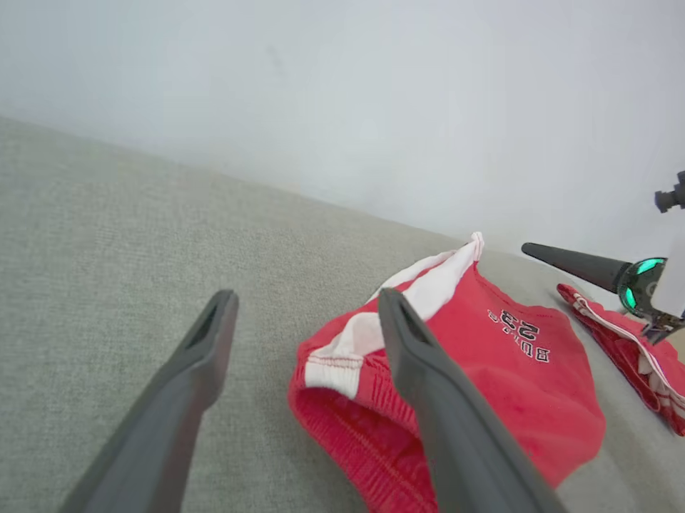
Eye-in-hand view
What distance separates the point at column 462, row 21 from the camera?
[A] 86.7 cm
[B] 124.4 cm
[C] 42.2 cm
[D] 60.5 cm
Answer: C
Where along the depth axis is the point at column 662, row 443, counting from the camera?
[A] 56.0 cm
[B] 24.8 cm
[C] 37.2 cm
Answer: C
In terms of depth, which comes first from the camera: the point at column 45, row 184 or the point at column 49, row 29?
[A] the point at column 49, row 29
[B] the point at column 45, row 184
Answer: B
